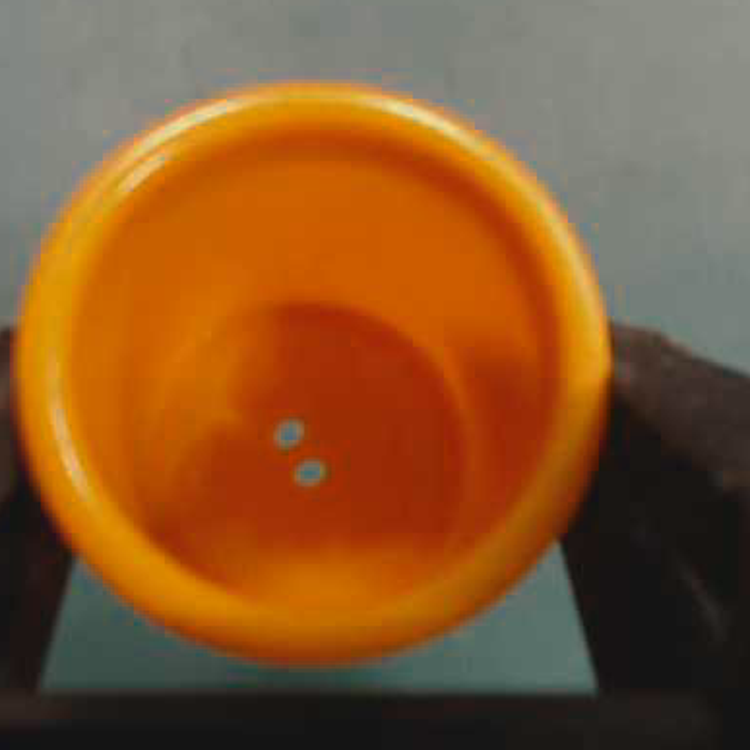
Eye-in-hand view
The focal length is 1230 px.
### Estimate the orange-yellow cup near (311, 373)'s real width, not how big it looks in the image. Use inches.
2.1 in

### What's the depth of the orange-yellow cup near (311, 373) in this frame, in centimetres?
15.6 cm

